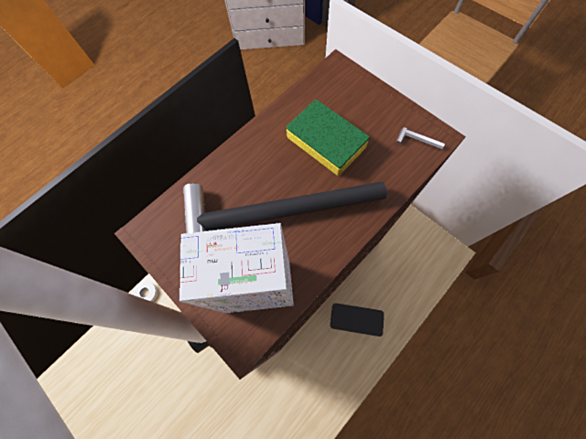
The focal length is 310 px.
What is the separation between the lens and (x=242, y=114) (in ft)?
4.628

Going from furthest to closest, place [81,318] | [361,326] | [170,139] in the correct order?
[170,139], [361,326], [81,318]

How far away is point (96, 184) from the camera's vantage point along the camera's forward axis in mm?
1051

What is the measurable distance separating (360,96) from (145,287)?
2.829ft

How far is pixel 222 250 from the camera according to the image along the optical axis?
265mm

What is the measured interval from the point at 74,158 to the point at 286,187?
2.300 meters

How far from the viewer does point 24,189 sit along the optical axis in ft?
6.870

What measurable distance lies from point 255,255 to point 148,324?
34.1 cm

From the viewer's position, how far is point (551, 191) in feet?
2.544

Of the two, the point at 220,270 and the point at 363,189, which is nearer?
the point at 220,270

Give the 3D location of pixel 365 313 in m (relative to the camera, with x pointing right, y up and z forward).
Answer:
(0.220, -0.284, 0.948)

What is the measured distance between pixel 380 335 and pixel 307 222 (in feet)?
2.099

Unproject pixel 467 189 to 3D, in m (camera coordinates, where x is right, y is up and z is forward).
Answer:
(0.546, 0.093, 0.981)

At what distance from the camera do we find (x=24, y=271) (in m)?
0.291

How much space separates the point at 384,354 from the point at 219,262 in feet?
2.672

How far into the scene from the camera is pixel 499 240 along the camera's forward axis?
1.698 metres

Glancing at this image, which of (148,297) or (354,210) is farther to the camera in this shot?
(148,297)

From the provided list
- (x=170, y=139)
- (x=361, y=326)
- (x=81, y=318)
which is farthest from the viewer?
(x=170, y=139)

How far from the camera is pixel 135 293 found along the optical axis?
3.226 ft

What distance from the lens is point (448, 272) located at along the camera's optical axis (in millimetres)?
990

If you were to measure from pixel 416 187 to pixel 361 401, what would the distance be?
2.297ft

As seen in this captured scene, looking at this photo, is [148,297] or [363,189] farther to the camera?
[148,297]

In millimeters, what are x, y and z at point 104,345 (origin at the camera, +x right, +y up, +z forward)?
(-571, -382, 952)
